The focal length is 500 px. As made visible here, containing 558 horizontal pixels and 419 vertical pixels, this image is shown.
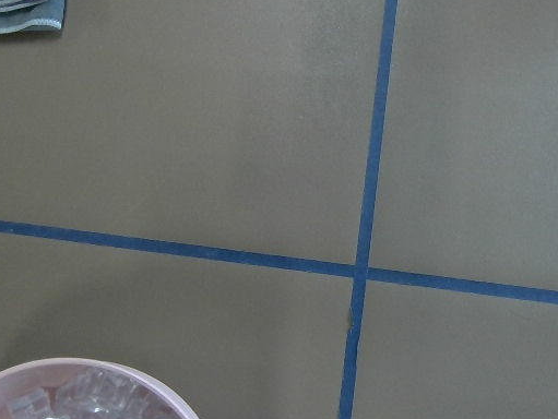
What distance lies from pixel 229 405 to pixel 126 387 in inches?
3.52

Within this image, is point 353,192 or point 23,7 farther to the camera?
point 23,7

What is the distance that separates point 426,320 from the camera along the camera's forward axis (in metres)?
0.393

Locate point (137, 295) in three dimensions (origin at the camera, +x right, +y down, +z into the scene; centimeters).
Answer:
(-11.4, 6.9, 41.0)

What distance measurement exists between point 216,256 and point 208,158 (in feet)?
0.270

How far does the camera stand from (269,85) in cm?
42.7

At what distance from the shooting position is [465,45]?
1.380 ft

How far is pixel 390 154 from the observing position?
1.353 feet

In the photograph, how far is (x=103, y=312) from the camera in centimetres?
41.0

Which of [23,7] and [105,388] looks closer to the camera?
[105,388]

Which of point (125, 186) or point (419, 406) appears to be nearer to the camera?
point (419, 406)

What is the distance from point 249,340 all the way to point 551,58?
341 mm

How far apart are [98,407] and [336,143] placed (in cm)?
26.3

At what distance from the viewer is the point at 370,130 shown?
41.6 centimetres

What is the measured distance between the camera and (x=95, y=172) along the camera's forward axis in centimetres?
42.7

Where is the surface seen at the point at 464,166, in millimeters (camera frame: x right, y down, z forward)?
(151, -35, 407)

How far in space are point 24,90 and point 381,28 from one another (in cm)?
31.3

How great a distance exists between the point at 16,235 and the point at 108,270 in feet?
0.277

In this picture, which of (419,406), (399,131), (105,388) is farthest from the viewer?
(399,131)

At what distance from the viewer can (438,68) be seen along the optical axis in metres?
0.420

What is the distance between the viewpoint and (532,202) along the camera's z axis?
0.400m

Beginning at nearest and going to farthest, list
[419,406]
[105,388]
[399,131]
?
1. [105,388]
2. [419,406]
3. [399,131]

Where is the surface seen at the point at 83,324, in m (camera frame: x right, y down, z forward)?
(-0.157, 0.092, 0.409)
